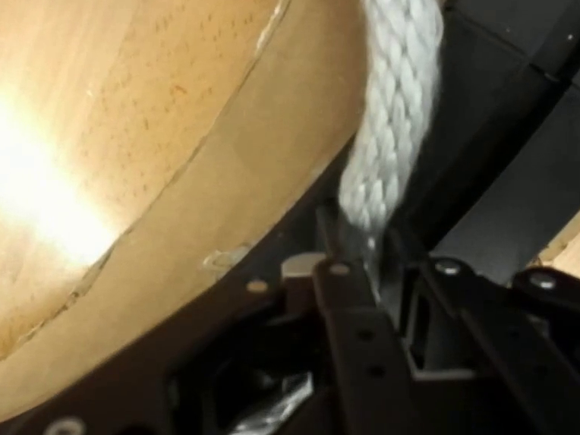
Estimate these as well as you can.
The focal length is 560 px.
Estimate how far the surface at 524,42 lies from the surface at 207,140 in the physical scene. The real-world distance between the surface at 207,140 and the surface at 524,42 is approximately 97 millimetres.
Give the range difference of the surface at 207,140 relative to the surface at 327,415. From the camera, the surface at 207,140 is more distant than the surface at 327,415 by 97 millimetres.
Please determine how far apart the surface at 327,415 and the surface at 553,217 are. The Euclidean distance from the surface at 327,415 to the surface at 553,217 measures 105 millimetres.
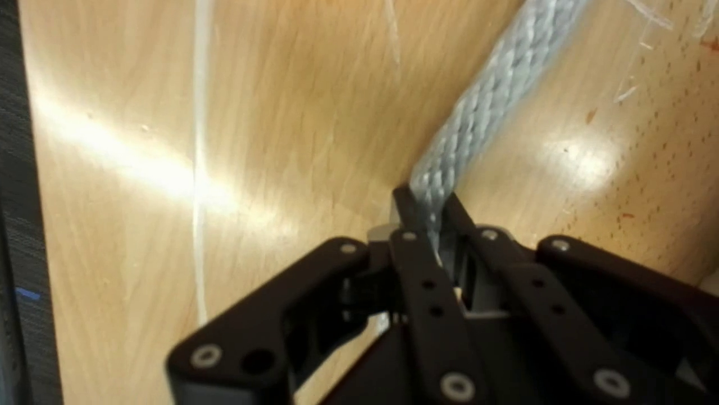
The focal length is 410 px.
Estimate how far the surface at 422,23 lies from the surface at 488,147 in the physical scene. The real-world distance between the surface at 488,147 and the surface at 422,23 is approximately 51 millimetres.
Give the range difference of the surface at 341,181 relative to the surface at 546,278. From the camera, the surface at 341,181 is more distant than the surface at 546,278 by 60 millimetres.
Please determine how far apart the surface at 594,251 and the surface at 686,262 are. The Euclidean distance from the surface at 594,251 to the surface at 686,262 measures 101 millimetres.
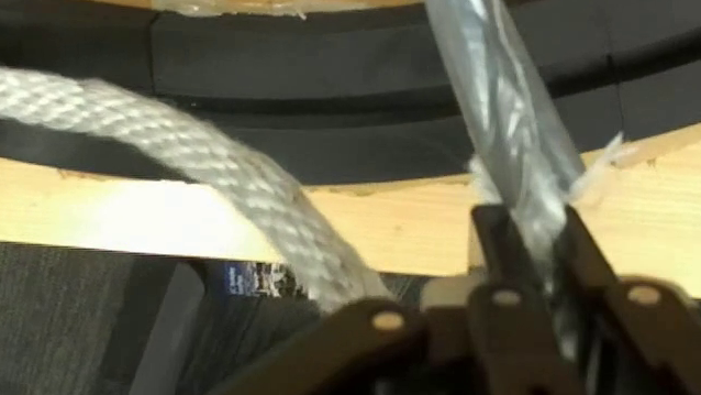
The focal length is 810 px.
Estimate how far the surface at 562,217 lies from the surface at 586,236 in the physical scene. The real-world distance between the surface at 586,236 and the surface at 562,217 is approximately 8 millimetres.
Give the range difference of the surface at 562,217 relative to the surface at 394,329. From the camera, the surface at 562,217 is more distant than the surface at 394,329 by 39 millimetres.
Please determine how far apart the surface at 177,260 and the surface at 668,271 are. The Euclidean distance from the surface at 177,260 to the surface at 668,271 measures 1162 millimetres.
